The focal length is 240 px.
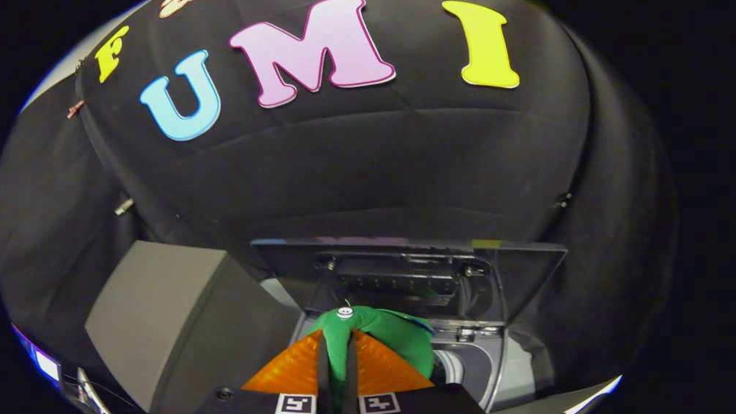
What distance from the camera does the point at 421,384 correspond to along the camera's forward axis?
0.070m

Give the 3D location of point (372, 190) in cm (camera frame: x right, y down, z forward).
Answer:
(1.5, -6.1, 75.7)

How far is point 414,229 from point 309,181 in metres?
0.423

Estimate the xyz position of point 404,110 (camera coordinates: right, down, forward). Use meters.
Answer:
(0.099, -0.284, 0.565)

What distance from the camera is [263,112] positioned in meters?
0.578

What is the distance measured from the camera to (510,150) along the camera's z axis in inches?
23.49

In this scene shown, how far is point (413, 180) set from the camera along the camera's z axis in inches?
28.20

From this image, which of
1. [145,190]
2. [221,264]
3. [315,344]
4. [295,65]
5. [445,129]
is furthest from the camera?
[145,190]

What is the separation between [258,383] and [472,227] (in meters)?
0.882

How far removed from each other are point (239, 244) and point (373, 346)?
1.126 m

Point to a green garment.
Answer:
[388, 338]

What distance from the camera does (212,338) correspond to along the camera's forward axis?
230mm

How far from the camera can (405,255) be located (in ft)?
0.748

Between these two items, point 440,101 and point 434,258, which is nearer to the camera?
point 434,258

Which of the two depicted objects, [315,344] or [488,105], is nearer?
[315,344]

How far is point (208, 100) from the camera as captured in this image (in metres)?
0.529

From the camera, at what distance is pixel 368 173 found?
2.343 feet

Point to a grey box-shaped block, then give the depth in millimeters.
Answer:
(172, 319), 195 millimeters

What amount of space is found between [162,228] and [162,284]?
101.9cm
